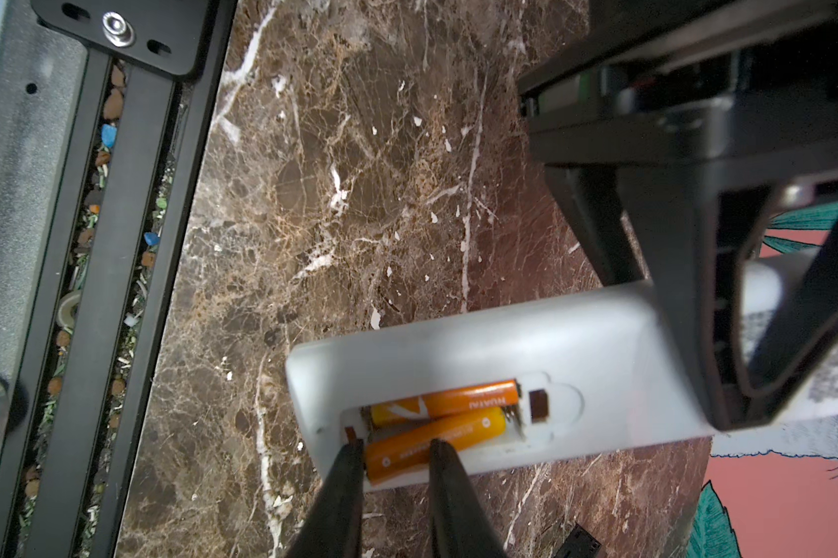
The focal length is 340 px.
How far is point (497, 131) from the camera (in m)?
0.287
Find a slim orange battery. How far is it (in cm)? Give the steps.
Pixel: (442, 403)
Endpoints: (370, 416), (517, 391)
Apparent size = √((517 − 370)² + (416 − 391)²) = 149 px
Real size ≈ 4.3 cm
Depth = focal length × real size / apparent size = 340 × 4.3 / 149 = 9.8 cm
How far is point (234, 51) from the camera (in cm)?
20.3
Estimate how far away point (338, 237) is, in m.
0.241
